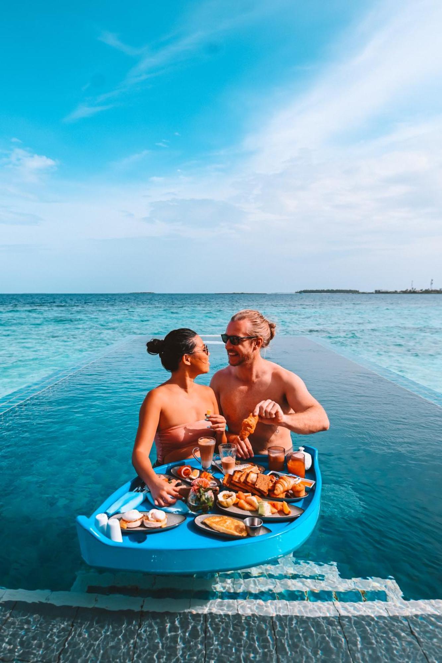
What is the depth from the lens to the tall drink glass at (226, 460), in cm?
270.3
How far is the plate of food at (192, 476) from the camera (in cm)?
274.8
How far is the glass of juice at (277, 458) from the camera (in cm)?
287.7
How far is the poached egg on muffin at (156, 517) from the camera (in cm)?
222.7
